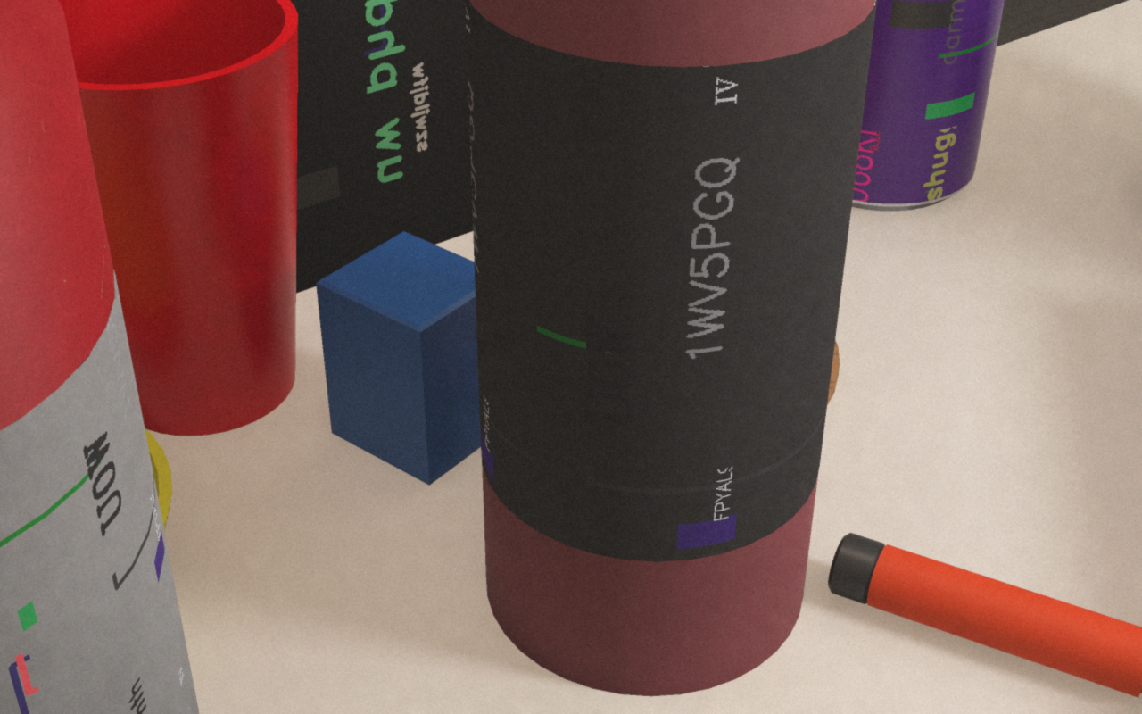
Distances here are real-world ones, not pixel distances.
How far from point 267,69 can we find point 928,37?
0.710 feet

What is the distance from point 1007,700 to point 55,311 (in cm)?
24.0

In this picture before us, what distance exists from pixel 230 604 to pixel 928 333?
0.218 metres

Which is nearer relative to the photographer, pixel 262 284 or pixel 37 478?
pixel 37 478

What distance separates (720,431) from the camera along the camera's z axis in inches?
12.00

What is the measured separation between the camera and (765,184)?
27.6 cm

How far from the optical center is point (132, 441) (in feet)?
0.680

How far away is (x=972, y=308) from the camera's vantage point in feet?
1.554

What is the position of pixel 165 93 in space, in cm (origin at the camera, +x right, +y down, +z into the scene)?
(-9.1, -5.9, 35.3)

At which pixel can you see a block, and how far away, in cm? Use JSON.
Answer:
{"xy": [403, 355], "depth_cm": 38.4}

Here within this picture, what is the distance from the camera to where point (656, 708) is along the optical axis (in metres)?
0.342

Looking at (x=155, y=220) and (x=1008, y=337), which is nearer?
(x=155, y=220)

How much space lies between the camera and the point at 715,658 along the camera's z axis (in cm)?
34.2

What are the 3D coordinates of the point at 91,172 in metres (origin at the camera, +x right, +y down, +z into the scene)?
(-0.059, -0.023, 0.192)

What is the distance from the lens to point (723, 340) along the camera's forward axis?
292mm

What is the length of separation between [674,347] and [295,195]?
0.153 m

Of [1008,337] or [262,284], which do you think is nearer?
[262,284]

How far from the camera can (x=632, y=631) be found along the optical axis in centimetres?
33.4
